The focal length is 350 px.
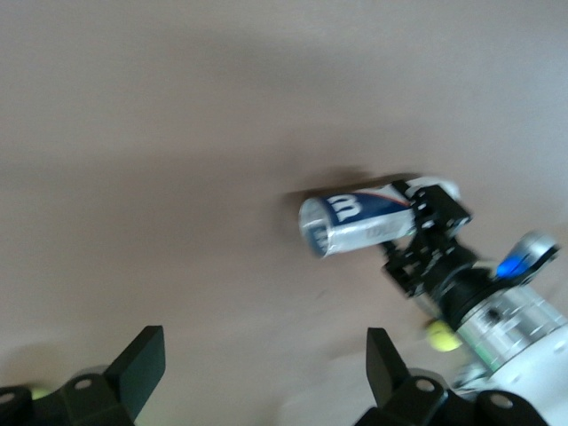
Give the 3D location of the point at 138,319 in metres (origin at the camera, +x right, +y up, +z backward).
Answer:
(-0.188, -0.130, -0.435)

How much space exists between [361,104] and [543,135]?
0.398m

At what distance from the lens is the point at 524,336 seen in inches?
11.68

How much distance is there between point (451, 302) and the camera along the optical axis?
352 mm

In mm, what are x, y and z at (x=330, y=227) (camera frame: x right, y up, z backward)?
(48, -12, -374)

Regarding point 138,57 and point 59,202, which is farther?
point 59,202

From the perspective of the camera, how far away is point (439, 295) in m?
0.363

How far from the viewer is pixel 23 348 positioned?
0.391 m

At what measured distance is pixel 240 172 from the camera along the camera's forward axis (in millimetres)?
392

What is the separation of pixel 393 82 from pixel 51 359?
0.535 metres

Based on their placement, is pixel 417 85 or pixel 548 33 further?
pixel 548 33

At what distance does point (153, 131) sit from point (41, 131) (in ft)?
0.300

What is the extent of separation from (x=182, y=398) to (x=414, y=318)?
0.473 meters

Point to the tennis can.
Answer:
(355, 223)

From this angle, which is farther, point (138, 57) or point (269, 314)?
point (269, 314)

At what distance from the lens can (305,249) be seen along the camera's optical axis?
0.492m

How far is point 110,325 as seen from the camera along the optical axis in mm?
422

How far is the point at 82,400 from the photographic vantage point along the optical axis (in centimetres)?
9.7
